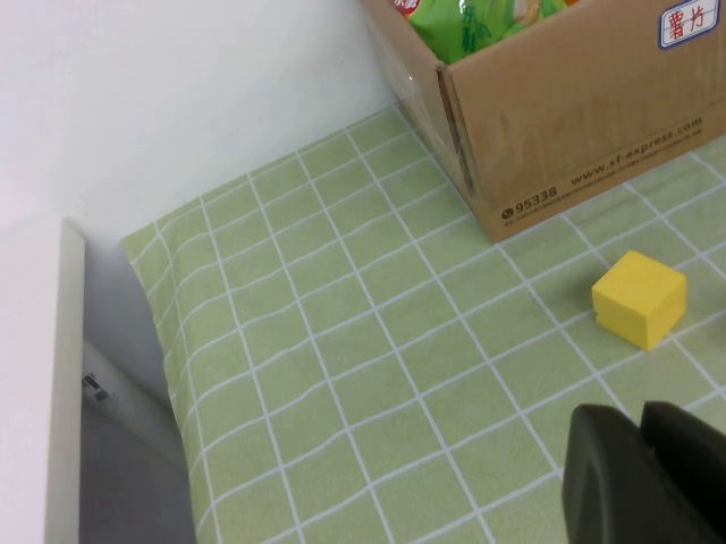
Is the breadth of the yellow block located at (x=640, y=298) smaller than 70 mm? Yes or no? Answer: yes
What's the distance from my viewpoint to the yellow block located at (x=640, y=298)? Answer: 0.383 m from the camera.
